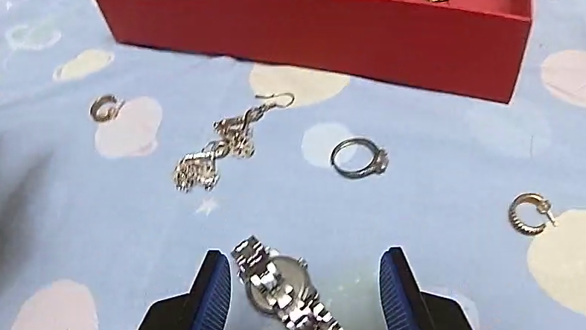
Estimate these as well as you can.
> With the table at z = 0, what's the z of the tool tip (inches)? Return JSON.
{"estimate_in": 1.5}
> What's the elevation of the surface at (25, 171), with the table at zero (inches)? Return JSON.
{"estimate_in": 0.0}
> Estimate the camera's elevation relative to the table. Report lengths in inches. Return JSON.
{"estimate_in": 6.3}
